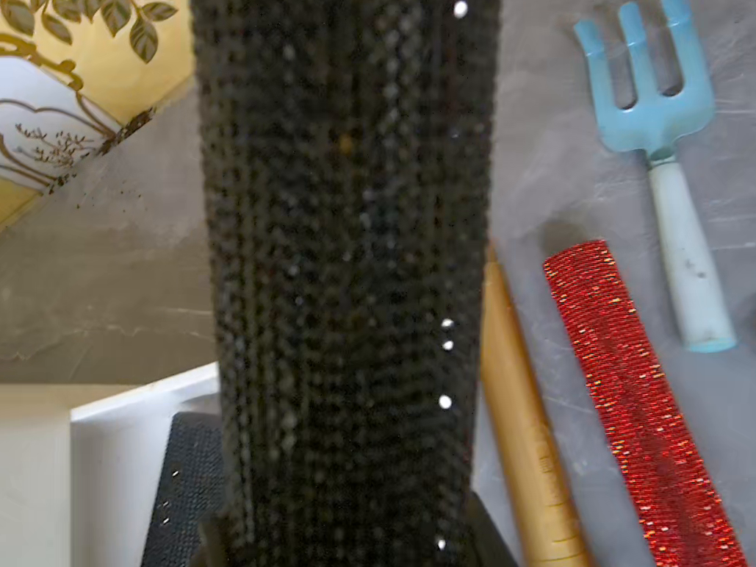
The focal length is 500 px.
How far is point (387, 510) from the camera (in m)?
0.061
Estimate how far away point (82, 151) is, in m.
0.507
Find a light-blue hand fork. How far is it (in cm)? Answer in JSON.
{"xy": [643, 128], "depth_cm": 32.1}
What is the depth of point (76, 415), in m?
0.237
